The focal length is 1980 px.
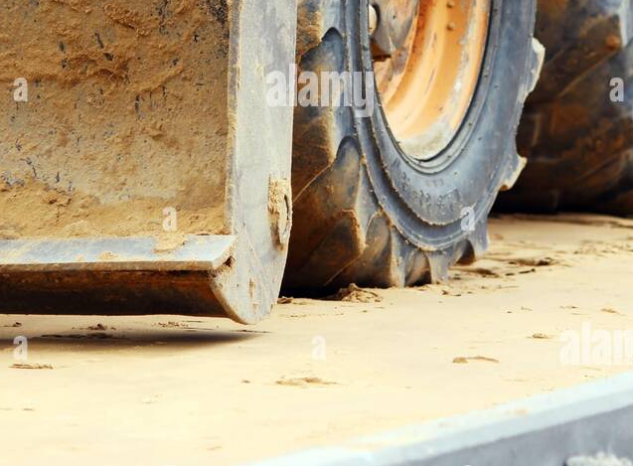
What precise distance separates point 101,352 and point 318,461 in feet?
3.80

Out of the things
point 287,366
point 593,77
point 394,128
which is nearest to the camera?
point 287,366

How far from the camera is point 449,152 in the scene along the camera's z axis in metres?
4.34

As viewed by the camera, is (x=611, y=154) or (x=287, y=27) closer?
(x=287, y=27)

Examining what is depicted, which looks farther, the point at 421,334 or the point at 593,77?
the point at 593,77

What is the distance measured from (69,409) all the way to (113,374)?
0.32 m

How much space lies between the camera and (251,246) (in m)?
3.45

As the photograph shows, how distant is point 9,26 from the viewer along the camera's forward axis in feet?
12.5

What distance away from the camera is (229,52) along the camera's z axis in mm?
3401

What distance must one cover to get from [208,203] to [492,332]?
1.91 feet

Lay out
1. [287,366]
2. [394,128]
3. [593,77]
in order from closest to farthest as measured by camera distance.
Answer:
[287,366], [394,128], [593,77]

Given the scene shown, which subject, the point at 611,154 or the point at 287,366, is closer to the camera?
the point at 287,366

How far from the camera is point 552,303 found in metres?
4.10

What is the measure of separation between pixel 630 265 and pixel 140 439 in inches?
93.2

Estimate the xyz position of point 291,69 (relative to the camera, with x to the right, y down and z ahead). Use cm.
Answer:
(-4, -30, 356)

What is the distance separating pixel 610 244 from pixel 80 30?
1.94 m

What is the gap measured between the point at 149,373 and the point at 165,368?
52 mm

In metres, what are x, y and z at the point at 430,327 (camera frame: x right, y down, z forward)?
(0.21, 0.17, 3.68)

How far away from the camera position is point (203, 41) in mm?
3657

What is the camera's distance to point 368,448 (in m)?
2.38

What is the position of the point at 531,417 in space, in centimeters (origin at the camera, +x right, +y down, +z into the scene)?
(28, 24, 257)

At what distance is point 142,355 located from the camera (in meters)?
3.37

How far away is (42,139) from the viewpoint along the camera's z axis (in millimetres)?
3735
